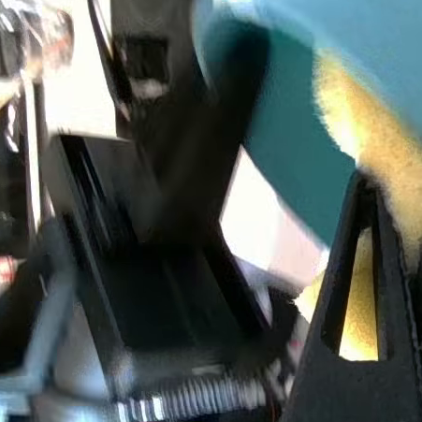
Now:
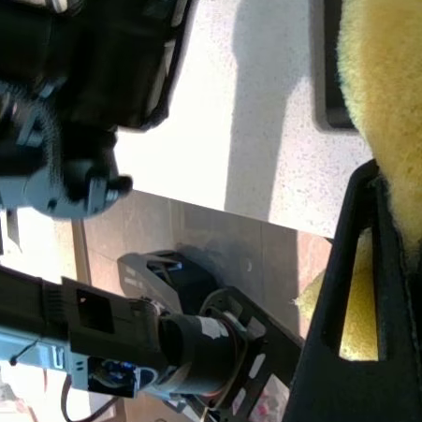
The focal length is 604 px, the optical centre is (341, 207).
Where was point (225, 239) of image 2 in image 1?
hidden
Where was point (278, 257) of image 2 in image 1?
hidden
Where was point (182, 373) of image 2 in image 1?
out of view
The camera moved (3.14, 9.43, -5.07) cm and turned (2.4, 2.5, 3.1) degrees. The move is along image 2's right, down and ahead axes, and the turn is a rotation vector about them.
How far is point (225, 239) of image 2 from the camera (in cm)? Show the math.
In image 1: hidden, so can't triangulate
Depth by eye ≈ 236.7 cm
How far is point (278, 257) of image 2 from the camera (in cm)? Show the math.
In image 1: hidden, so can't triangulate
Depth by eye ≈ 213.9 cm
